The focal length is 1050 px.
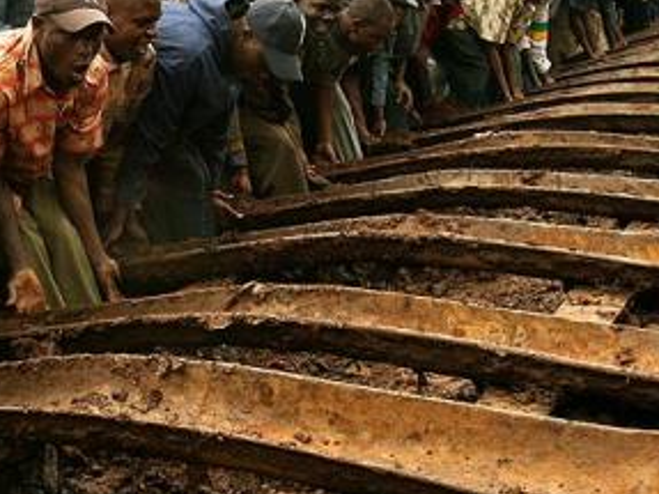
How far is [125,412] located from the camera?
2.77m

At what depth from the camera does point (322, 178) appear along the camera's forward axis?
6456mm

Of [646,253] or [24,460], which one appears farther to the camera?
[646,253]

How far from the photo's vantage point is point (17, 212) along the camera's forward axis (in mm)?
4242

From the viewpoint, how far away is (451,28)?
380 inches

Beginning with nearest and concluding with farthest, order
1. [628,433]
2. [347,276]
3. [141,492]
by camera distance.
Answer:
1. [628,433]
2. [141,492]
3. [347,276]

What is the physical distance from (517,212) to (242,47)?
1.86 metres

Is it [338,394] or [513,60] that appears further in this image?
[513,60]

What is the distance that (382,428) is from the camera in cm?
274

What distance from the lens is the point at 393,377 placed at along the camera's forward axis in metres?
3.78

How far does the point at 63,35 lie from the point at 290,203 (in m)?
2.09

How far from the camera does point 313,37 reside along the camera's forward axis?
6.12 metres

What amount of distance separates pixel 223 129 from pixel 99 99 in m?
1.06

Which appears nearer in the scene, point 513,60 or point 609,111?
point 609,111

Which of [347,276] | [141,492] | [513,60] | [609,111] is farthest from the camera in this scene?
[513,60]

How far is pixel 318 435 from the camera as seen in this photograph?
2727 mm

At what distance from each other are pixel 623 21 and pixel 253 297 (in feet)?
51.3

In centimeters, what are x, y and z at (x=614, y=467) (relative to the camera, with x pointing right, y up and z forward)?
(64, -51, 256)

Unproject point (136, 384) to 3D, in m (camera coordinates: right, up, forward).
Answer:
(-0.55, -0.39, 2.94)

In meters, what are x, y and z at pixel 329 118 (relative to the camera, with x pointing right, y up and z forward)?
(-0.01, 0.84, 6.93)

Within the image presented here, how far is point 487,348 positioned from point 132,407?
3.43 ft

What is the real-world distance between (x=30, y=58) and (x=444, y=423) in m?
2.15

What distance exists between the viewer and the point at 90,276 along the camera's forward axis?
4.54 metres
